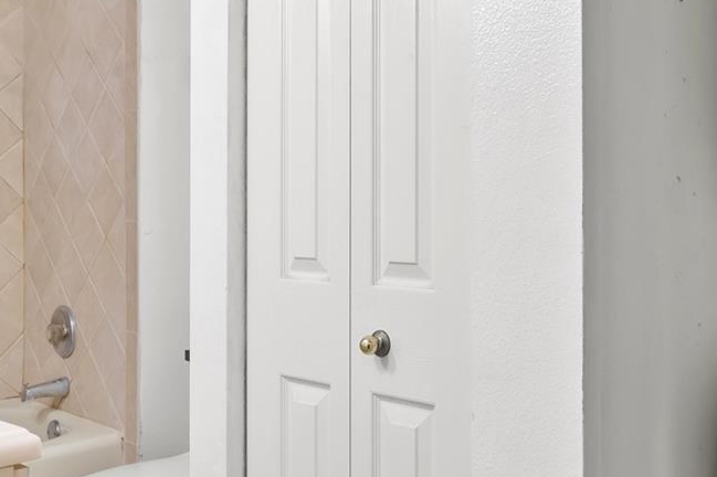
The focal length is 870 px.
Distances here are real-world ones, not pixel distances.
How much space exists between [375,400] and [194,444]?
475mm

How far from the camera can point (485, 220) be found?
4.00 ft

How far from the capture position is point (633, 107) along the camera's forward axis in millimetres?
1142

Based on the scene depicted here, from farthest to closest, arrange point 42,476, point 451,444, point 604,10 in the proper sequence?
point 42,476 → point 451,444 → point 604,10

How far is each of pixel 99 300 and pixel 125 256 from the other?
21 centimetres

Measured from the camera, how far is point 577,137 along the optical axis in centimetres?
109

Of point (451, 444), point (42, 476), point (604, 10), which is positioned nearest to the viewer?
point (604, 10)

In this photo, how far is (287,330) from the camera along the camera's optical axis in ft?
5.42

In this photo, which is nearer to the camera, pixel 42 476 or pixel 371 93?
pixel 371 93

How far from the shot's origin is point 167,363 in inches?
113

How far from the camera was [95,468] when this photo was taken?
2.82 meters

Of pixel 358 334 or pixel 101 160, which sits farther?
pixel 101 160

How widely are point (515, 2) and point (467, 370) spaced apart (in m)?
0.56

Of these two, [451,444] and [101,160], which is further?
[101,160]

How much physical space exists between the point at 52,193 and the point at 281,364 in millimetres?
1792

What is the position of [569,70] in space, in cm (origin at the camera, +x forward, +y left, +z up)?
(110, -27, 22)

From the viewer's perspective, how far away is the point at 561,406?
112 centimetres

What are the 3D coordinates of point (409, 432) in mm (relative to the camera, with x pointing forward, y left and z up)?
(1432, -88, -313)

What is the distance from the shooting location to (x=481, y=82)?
48.2 inches

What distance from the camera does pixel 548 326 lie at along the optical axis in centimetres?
113

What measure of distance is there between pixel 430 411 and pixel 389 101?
1.68ft

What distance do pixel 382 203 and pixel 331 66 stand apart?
27 cm

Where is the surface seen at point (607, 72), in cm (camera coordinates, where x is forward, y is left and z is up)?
(110, -32, 22)
